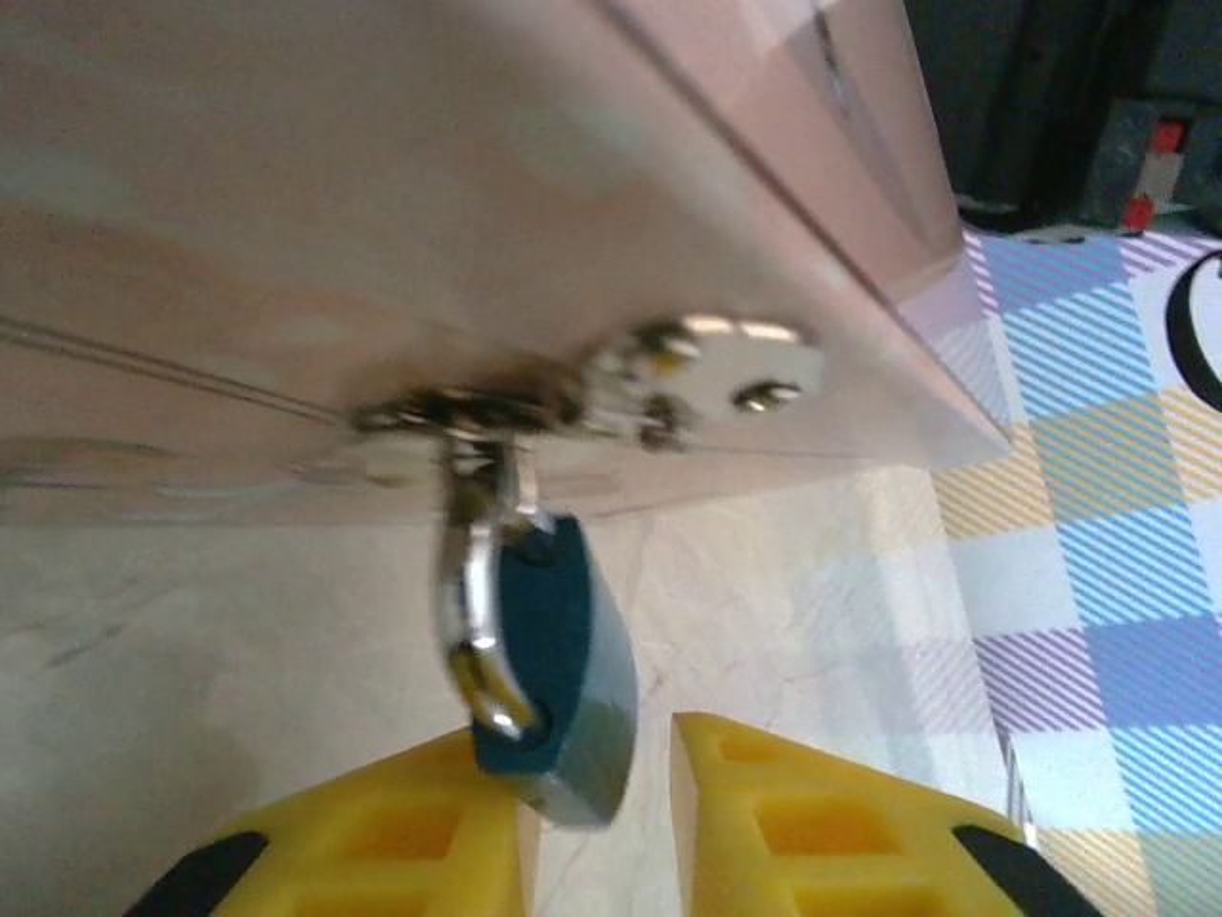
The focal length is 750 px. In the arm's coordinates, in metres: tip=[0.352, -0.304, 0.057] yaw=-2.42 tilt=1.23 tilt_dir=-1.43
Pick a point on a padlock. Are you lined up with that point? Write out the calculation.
Padlock: pixel (537, 648)
Spot straight below the gripper: (390, 760)
Offset right in the image ≈ -0.028 m, ignoring height (the point only appears right of the landing spot because of the viewpoint)
Offset up in the image ≈ 0.006 m
Image right, in the arm's axes = (cos(yaw), sin(yaw)) = (cos(-2.42), sin(-2.42)) = (-0.751, -0.661)
Image up, in the arm's axes = (-sin(yaw), cos(yaw)) = (0.661, -0.751)
Move = offset right × image right + offset up × image up = -0.028 × (-0.751, -0.661) + 0.006 × (0.661, -0.751) = (0.025, 0.014) m
Goal = tip + move = (0.352, -0.304) + (0.025, 0.014) = (0.377, -0.290) m
Length of the move = √(0.025² + 0.014²) = 0.029 m
Lined up (within 0.02 m)? 0.029 ≥ 0.02, so no
